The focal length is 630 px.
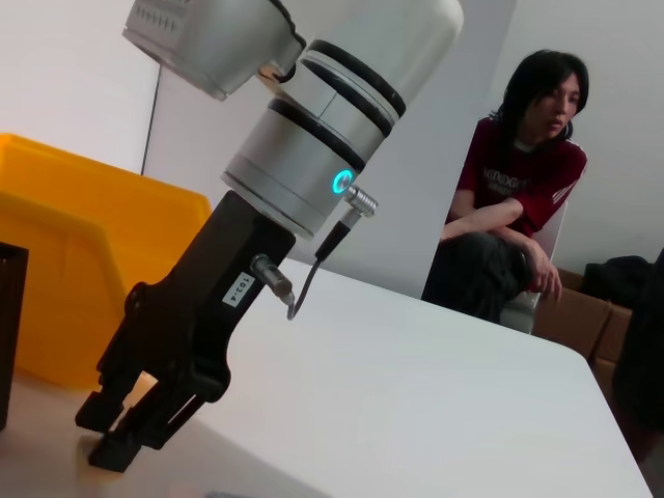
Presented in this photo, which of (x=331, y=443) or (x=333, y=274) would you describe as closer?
(x=331, y=443)

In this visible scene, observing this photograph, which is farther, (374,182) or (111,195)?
(374,182)

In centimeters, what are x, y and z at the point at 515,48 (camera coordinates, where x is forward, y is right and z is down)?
(270.0, 80.4, -86.4)

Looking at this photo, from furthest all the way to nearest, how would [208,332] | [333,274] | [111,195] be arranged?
[333,274]
[111,195]
[208,332]

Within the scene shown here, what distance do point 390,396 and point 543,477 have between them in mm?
127

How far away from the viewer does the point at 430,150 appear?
2.562ft

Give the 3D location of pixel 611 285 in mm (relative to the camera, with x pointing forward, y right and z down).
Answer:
(2637, 1184, 140)

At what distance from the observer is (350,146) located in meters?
0.294

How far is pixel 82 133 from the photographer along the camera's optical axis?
685 mm

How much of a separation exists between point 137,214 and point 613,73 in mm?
2649

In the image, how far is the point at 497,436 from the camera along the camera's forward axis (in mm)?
503

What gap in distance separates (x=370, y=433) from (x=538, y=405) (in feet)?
0.656

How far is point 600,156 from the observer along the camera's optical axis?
108.90 inches

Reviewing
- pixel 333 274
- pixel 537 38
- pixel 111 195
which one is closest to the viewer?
pixel 111 195

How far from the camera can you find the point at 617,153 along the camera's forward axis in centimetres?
275.0

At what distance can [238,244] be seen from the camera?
30.1 centimetres

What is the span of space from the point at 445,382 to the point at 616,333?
2.263m

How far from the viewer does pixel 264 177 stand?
0.293 metres

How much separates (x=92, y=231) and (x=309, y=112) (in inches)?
6.30

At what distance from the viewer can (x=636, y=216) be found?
2.806 m

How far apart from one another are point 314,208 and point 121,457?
16.8cm

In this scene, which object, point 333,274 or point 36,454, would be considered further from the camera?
point 333,274

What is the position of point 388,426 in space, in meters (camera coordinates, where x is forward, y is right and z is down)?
(0.474, 0.047, 0.131)
